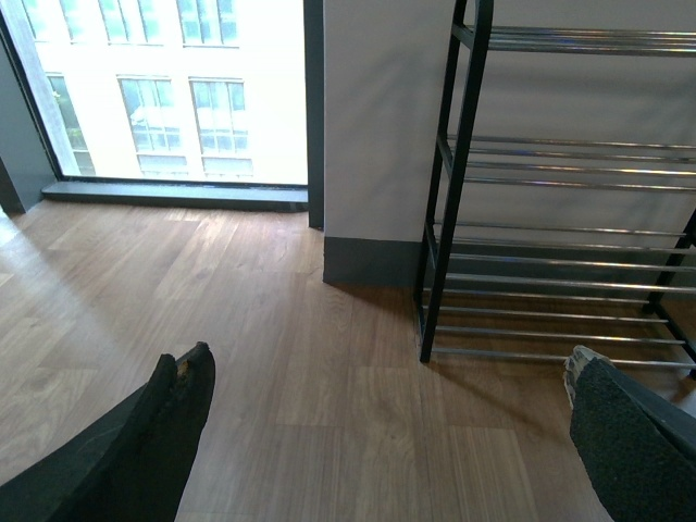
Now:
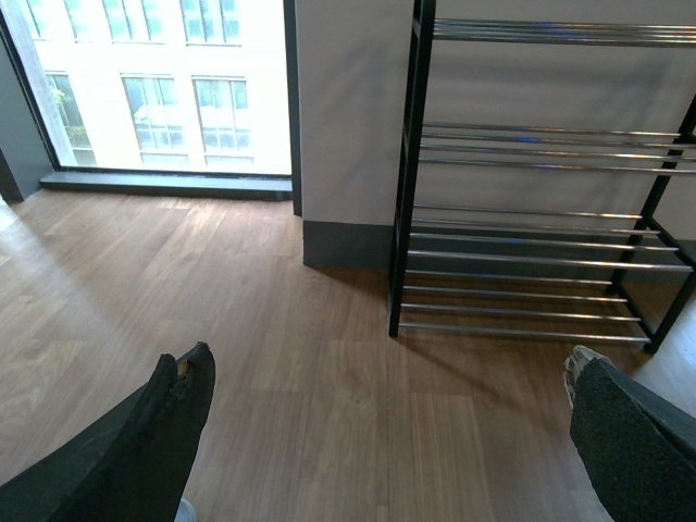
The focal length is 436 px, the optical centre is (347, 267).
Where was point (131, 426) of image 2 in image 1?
on the gripper
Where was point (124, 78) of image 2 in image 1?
[121, 80]
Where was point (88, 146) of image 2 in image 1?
[84, 148]
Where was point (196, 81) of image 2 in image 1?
[193, 82]
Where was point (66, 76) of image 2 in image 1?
[62, 78]
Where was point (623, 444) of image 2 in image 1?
on the gripper
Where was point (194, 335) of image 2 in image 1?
hidden
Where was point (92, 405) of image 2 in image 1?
hidden
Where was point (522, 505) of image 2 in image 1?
out of view
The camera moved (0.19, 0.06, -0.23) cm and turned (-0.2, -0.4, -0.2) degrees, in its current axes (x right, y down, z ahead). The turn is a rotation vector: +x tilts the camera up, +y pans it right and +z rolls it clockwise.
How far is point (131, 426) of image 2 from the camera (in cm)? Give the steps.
In image 1: it moves with the camera, so can't triangulate
Depth ≈ 7.0 cm
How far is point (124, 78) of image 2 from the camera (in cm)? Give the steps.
In image 1: (121, 80)
Lens distortion: small
With the camera's turn undone = (121, 80) rotated by (0.2, 0.4, 0.2) degrees = (125, 78)
Shift in x = 125 − 124 = 1 px, too small to triangulate
Depth ≈ 130.7 cm
